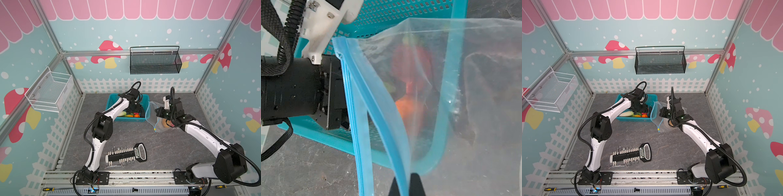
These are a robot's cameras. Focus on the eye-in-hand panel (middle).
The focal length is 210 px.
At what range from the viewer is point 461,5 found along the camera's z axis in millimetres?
214

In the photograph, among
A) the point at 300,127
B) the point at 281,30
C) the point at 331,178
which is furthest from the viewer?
the point at 331,178

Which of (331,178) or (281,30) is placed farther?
(331,178)

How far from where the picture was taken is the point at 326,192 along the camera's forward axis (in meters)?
0.439

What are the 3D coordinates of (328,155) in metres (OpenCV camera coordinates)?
(-0.128, 0.108, 0.459)

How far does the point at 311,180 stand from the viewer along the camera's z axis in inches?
18.75

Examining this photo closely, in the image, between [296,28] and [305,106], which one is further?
[305,106]

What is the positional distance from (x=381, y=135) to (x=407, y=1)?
31.9 cm

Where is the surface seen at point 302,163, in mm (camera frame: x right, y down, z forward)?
(-203, 135, 514)

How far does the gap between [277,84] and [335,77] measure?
1.94 inches

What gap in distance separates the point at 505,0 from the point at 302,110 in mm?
305

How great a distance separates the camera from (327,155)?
0.461 m

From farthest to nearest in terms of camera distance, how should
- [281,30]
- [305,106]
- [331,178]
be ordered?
[331,178], [305,106], [281,30]

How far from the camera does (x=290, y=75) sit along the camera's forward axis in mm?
199

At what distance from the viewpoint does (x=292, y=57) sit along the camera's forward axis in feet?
0.591

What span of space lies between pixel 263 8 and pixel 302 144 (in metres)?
0.438

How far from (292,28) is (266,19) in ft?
0.072

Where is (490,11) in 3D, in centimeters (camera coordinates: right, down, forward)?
(15.3, -12.6, 29.6)

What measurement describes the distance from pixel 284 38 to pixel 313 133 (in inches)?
7.55

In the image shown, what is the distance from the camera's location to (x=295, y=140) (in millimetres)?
553

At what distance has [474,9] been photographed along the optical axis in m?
0.313

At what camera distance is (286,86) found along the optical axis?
19.7 cm
